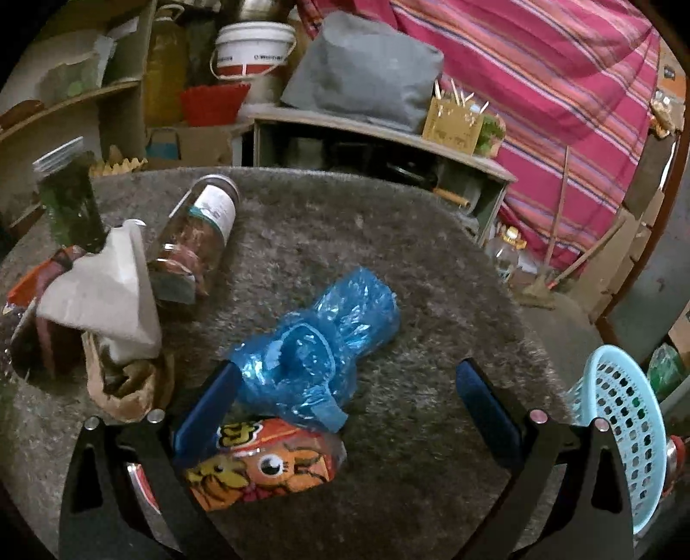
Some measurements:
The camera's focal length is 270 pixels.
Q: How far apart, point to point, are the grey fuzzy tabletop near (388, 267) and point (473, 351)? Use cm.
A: 10.6 cm.
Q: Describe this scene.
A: A dark gripper reaches over a grey tabletop holding a crinkled blue plastic bag, a colourful wrapper, jars and some crumpled items. Behind it are cluttered shelves with a white bucket and a large grey item, next to a pink striped cloth. A light blue basket with holes sits on the right.
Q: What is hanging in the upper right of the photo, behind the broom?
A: A pink striped cloth
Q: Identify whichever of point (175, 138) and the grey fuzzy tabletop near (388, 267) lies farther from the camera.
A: Point (175, 138).
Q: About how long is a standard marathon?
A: A marathon is about 42.2 kilometres, or 26.2 miles, long.
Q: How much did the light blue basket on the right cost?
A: The photo doesn't show a price, so I can't tell what the basket cost.
